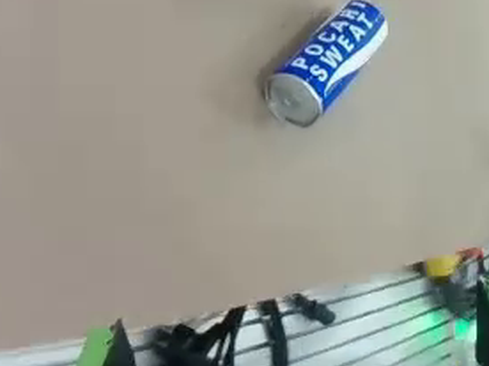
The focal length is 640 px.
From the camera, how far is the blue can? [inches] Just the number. 19.3
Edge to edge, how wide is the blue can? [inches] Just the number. 1.8
